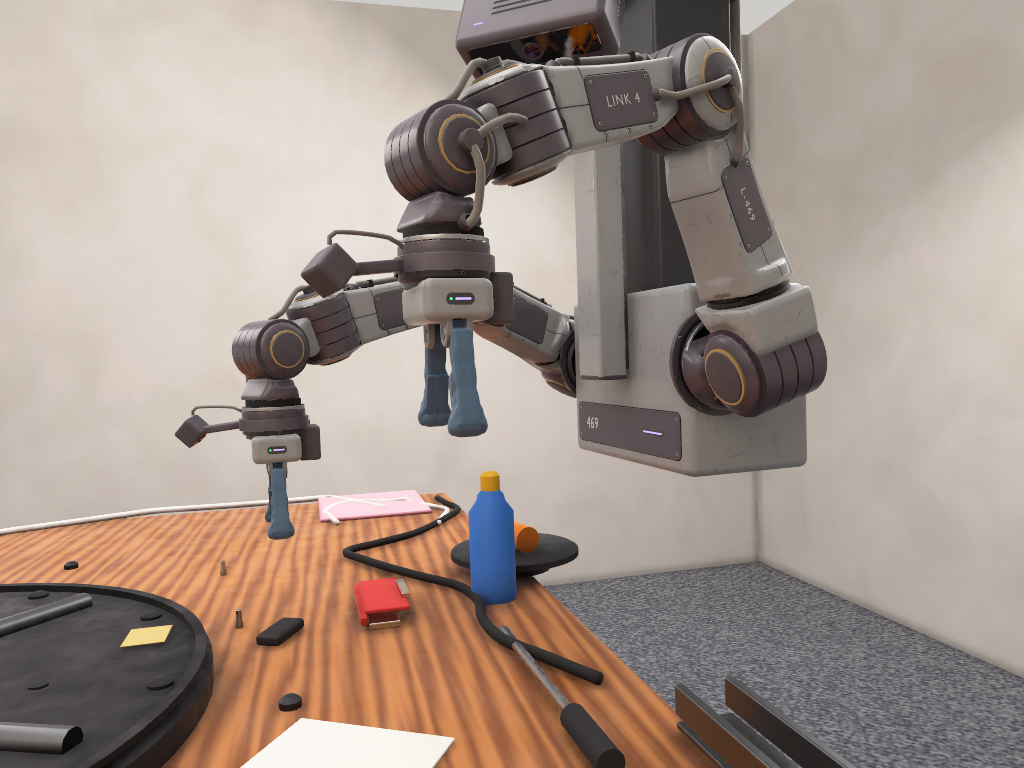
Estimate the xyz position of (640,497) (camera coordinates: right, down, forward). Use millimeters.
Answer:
(592, 523, 3558)

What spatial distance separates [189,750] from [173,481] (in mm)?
2661

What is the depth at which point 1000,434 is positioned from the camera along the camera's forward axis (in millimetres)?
2397

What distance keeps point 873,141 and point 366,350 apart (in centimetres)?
212.1

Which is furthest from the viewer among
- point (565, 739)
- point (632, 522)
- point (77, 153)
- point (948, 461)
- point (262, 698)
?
point (632, 522)

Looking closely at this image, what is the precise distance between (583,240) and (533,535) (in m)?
0.40

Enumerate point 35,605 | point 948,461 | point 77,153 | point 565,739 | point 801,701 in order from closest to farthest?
point 565,739 → point 35,605 → point 801,701 → point 948,461 → point 77,153

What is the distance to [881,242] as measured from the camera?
285.2cm

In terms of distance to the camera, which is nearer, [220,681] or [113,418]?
[220,681]

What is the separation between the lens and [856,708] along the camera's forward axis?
219.8 cm

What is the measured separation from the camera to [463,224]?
50.3cm

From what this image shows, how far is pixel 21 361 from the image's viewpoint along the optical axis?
288.8 cm

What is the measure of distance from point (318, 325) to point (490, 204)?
8.580 ft

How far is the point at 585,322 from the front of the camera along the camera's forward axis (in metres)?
0.94

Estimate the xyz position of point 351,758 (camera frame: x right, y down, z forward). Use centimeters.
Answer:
(-12.0, 28.1, 58.0)

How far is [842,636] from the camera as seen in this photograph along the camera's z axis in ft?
8.99

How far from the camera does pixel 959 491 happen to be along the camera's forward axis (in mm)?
2558

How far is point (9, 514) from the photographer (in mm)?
2892

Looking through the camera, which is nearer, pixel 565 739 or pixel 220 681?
pixel 565 739

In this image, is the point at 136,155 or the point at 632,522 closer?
the point at 136,155

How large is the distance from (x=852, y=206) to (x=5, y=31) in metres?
3.25

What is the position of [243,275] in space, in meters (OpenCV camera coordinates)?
(-1.071, -0.433, 3.082)

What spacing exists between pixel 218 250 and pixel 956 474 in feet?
9.21
